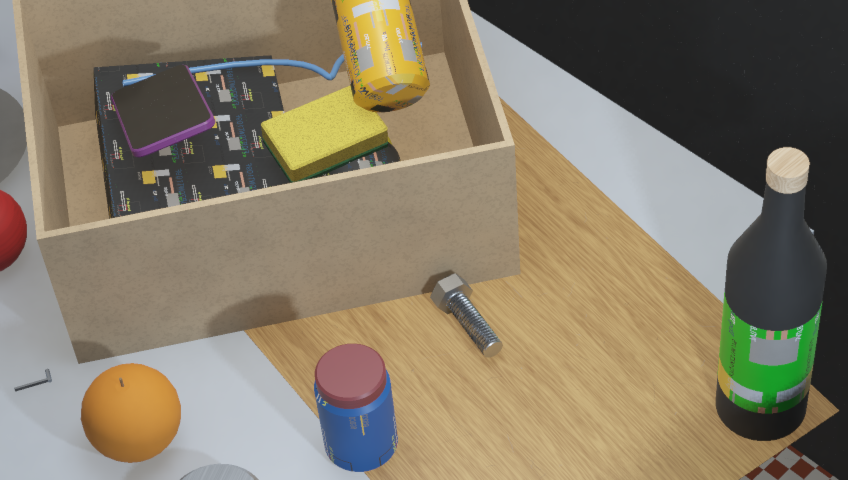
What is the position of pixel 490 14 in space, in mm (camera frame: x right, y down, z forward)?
(86, -292, 2522)

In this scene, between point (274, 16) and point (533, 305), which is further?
point (274, 16)

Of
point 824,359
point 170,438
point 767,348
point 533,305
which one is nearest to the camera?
point 767,348

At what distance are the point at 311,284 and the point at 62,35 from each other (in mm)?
351

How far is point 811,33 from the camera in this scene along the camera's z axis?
206.6cm

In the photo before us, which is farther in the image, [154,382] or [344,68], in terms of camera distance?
[344,68]

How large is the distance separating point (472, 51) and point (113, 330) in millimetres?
397

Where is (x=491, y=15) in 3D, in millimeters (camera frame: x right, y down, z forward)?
(87, -290, 2521)

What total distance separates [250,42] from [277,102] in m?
0.09

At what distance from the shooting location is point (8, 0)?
2033mm

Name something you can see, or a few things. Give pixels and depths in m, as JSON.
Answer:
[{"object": "bottle", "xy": [771, 310], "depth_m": 1.485}, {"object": "sponge", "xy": [323, 136], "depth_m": 1.712}]

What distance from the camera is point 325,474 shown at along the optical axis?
64.01 inches

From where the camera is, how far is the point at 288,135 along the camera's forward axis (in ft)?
5.62

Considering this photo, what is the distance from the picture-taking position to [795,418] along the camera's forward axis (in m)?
1.61

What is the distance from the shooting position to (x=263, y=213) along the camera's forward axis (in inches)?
63.79

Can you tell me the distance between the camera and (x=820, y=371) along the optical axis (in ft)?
8.00

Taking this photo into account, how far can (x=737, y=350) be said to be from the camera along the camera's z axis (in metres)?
1.54

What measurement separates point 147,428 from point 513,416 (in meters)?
0.31
